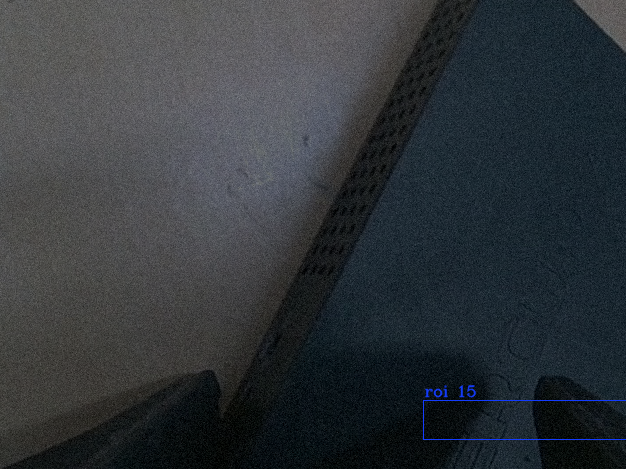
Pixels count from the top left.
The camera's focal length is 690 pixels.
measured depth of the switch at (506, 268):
151 mm
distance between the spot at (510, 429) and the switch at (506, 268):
37 mm
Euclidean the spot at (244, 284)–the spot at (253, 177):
24 mm
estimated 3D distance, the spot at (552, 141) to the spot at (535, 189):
12 mm
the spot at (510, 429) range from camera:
150 mm
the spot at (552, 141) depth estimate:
157 mm
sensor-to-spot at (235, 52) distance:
159 mm
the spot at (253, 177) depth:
159 mm
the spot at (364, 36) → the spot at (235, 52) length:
32 mm
